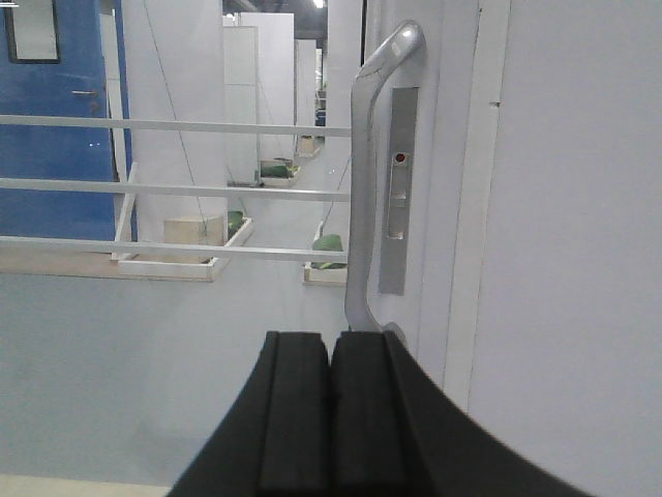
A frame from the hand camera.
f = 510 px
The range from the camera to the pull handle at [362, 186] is 0.47 metres.
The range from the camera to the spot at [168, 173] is 0.54 metres.
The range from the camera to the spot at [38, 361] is 0.63 metres.
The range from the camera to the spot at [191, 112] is 0.54 metres.
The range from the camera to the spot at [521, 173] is 0.52 metres.
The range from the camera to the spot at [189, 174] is 0.54 metres.
